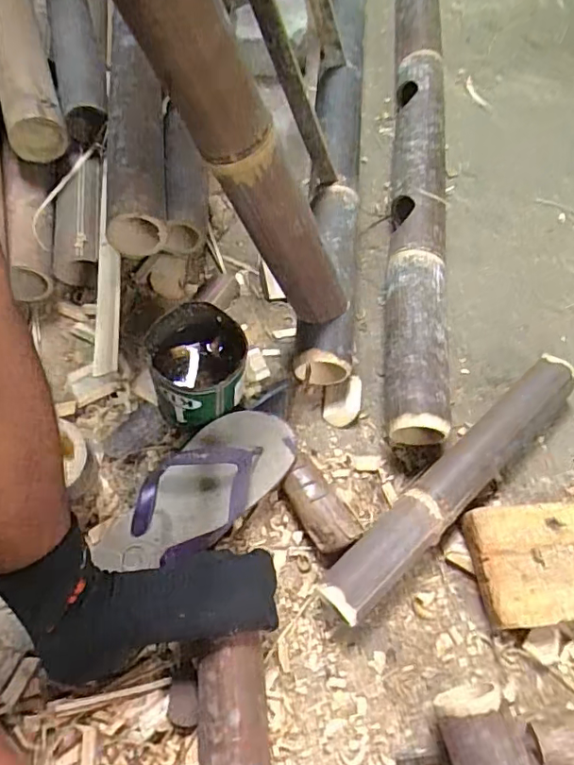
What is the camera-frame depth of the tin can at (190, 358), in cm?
59.7
